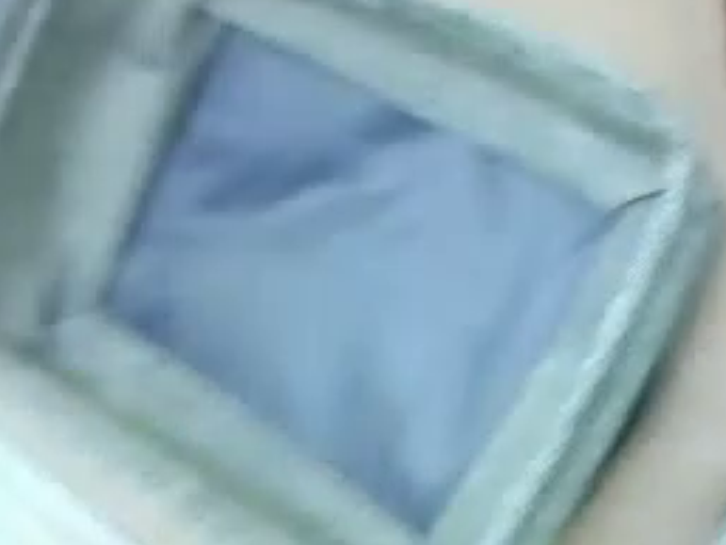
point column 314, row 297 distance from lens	0.46m
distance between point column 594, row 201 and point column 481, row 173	0.05m
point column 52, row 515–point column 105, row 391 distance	0.25m
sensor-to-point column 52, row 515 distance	0.68m
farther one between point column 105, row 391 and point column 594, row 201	point column 105, row 391
